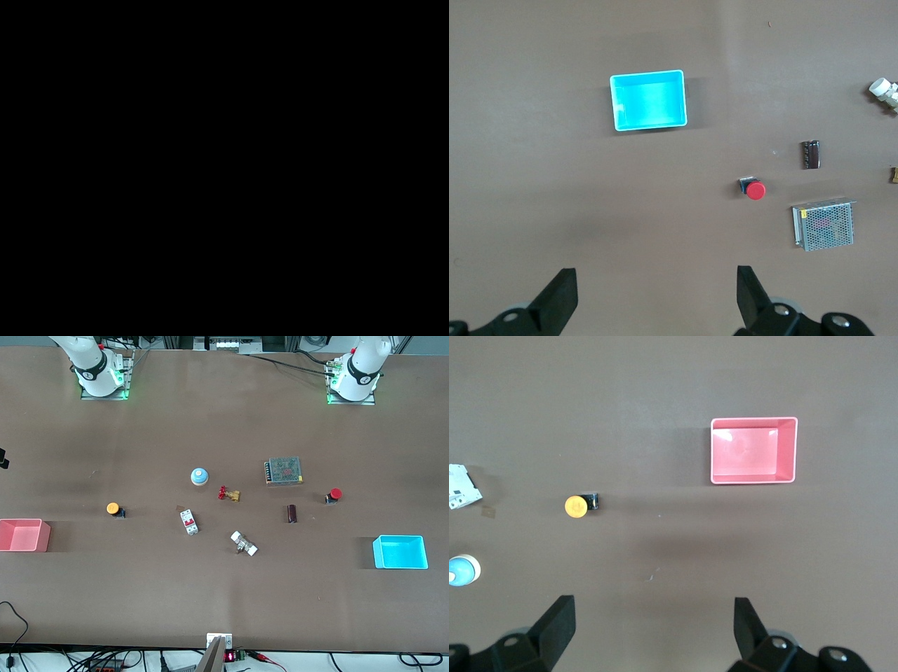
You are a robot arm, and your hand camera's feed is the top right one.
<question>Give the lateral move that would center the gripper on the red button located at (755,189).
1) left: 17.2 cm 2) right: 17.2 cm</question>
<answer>2) right: 17.2 cm</answer>
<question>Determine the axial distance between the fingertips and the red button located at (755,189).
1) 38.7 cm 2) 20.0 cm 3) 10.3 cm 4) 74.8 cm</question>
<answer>1) 38.7 cm</answer>
